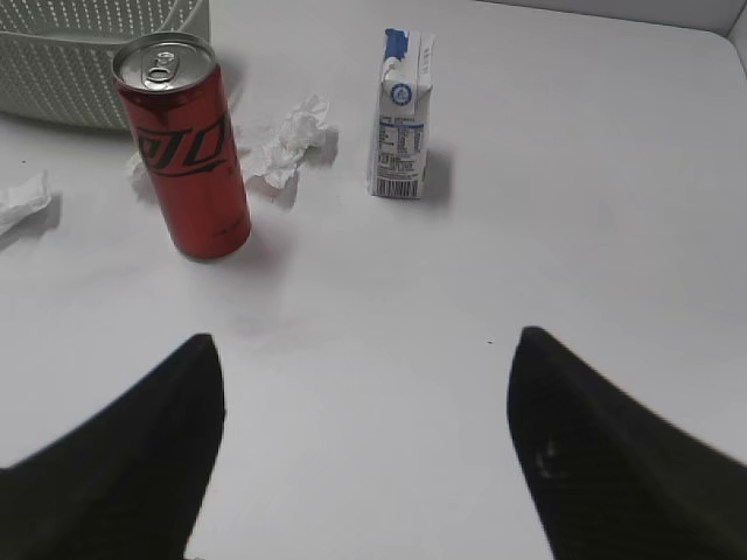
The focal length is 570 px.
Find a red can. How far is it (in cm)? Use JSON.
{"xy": [167, 72], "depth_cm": 29.7}
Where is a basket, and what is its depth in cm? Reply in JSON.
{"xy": [58, 43], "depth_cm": 39.3}
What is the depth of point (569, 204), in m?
0.445
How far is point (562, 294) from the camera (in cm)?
39.0
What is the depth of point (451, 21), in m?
0.613
